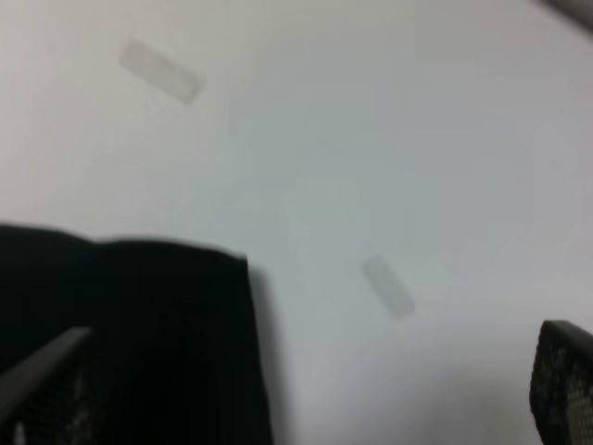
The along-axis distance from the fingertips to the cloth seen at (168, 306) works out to 0.05 m.
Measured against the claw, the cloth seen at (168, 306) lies left.
